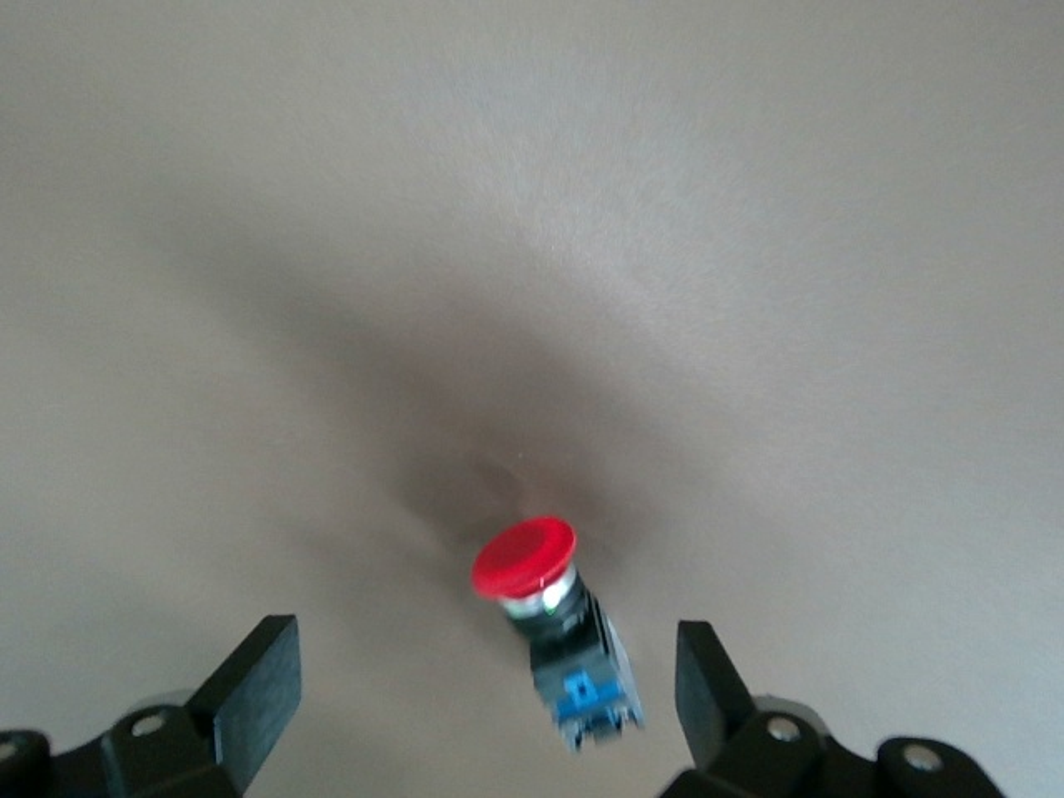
Determine whether the red-capped button is narrower than 81 mm. Answer yes or no. Answer: yes
Compute the depth of the red-capped button in camera coordinates. Measure in millimeters. Answer: 216 mm
